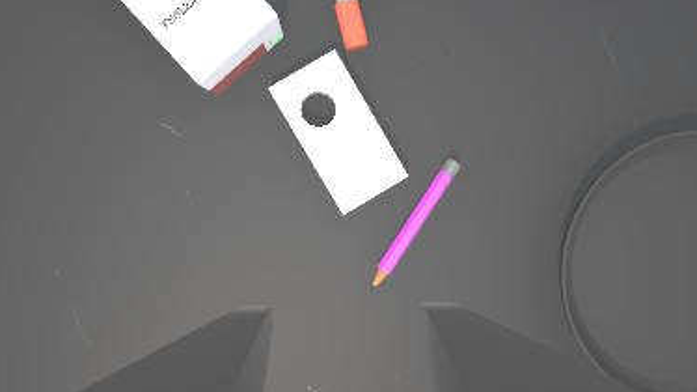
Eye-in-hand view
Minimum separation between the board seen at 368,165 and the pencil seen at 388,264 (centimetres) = 2 cm
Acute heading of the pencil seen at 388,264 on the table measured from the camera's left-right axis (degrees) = 57 degrees
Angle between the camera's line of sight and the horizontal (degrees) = 84 degrees
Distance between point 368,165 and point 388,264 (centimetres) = 7 cm
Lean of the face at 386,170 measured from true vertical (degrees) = 90 degrees
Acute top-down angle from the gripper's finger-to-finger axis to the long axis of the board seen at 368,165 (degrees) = 60 degrees
